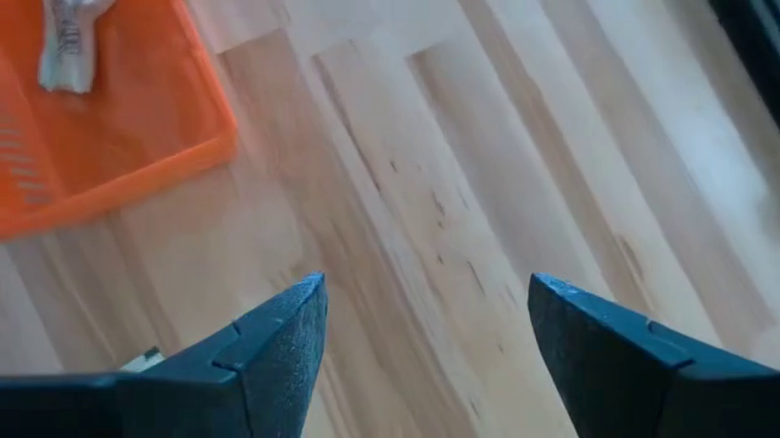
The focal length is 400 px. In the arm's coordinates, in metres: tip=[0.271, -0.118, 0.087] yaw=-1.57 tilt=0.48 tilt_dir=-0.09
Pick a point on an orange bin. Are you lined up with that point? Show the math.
Orange bin: pixel (99, 146)
Where the gripper would land: (407, 279)
Offset right in the picture ≈ -0.158 m
Offset up in the picture ≈ 0.066 m
Picture right, in the arm's axes = (cos(yaw), sin(yaw)) = (cos(-1.57), sin(-1.57)) = (0.001, -1.000)
Picture up, in the arm's axes = (-sin(yaw), cos(yaw)) = (1.000, 0.001)
Move = offset right × picture right + offset up × picture up = -0.158 × (0.001, -1.000) + 0.066 × (1.000, 0.001) = (0.066, 0.158) m
Goal = tip + move = (0.271, -0.118) + (0.066, 0.158) = (0.337, 0.040) m
Distance to move = √(0.066² + 0.158²) = 0.171 m
Lined up (within 0.02 m)? 0.171 ≥ 0.02, so no
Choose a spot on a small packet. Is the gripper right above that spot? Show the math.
Small packet: pixel (66, 68)
Where the gripper would land: (407, 279)
Offset right in the picture ≈ -0.165 m
Offset up in the picture ≈ 0.099 m
Picture right, in the arm's axes = (cos(yaw), sin(yaw)) = (cos(-1.57), sin(-1.57)) = (0.001, -1.000)
Picture up, in the arm's axes = (-sin(yaw), cos(yaw)) = (1.000, 0.001)
Move = offset right × picture right + offset up × picture up = -0.165 × (0.001, -1.000) + 0.099 × (1.000, 0.001) = (0.099, 0.165) m
Goal = tip + move = (0.271, -0.118) + (0.099, 0.165) = (0.370, 0.047) m
Distance to move = √(0.099² + 0.165²) = 0.192 m
Lined up (within 0.02 m)? 0.192 ≥ 0.02, so no
